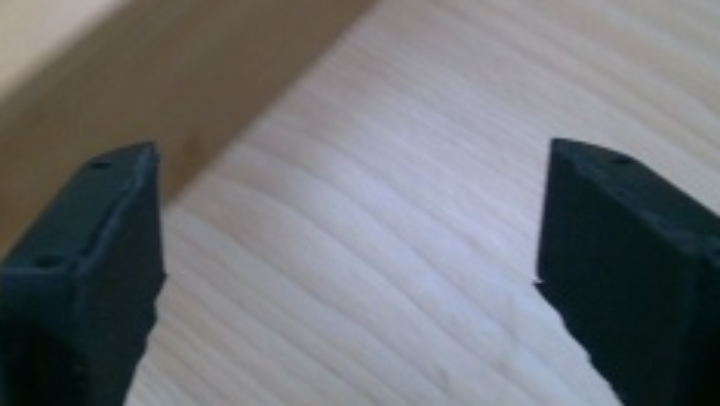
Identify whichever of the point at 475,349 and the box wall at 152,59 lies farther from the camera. point at 475,349
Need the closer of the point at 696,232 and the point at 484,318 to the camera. point at 696,232
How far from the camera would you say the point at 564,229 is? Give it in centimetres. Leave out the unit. 9.6
